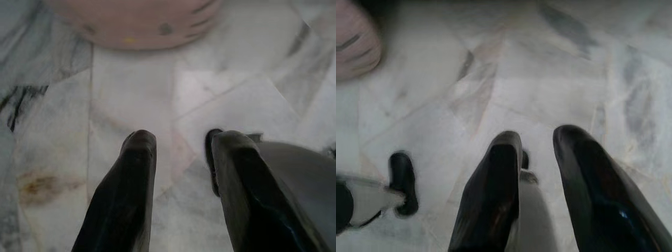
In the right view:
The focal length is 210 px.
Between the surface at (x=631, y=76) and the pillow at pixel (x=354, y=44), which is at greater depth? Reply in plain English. Of the surface at (x=631, y=76) and the pillow at pixel (x=354, y=44), the one sitting further away is the surface at (x=631, y=76).
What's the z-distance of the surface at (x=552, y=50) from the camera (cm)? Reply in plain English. The distance from the camera to the surface at (x=552, y=50) is 64.5 centimetres.
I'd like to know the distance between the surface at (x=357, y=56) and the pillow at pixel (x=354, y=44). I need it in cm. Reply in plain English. Measured in 3D, the distance from the surface at (x=357, y=56) to the pillow at pixel (x=354, y=44) is 3.7 centimetres.
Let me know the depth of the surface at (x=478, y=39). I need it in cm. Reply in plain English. From where the picture was taken, the surface at (x=478, y=39) is about 65.8 centimetres away.
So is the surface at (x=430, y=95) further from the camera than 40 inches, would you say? No.
